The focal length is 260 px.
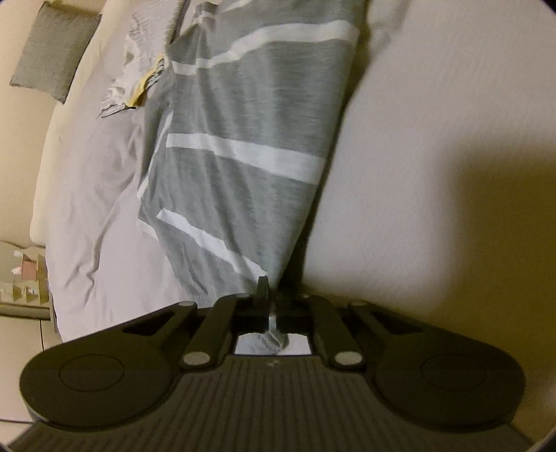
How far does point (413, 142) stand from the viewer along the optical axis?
0.106m

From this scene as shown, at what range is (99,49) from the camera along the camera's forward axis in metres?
0.653

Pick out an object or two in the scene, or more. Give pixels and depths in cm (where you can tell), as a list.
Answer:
- shirt [250, 139]
- pillow [52, 49]
- bedsheet [434, 122]: 9.7 cm
- bed [434, 146]: 9.8 cm

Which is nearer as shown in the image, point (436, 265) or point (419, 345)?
point (419, 345)

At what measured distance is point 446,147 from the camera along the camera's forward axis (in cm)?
9.4

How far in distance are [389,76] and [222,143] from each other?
110 millimetres

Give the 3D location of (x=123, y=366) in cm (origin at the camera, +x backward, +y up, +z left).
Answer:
(-5.2, -3.5, 4.0)

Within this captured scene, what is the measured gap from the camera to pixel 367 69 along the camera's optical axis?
4.72 inches

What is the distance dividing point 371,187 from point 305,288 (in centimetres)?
6.6

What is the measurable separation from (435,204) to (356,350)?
0.238ft

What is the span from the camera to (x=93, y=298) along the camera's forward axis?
0.446 meters

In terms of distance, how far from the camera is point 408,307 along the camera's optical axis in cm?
10.4

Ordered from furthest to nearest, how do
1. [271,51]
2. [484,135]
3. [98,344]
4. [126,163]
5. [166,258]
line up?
[126,163] → [166,258] → [271,51] → [484,135] → [98,344]

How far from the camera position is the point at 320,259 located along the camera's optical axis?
0.140m

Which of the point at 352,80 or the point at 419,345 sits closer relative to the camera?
the point at 419,345

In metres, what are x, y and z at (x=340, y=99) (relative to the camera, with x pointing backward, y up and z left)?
(-0.122, 0.069, -0.033)

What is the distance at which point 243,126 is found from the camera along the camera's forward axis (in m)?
0.149

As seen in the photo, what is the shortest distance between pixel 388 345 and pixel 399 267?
54 millimetres
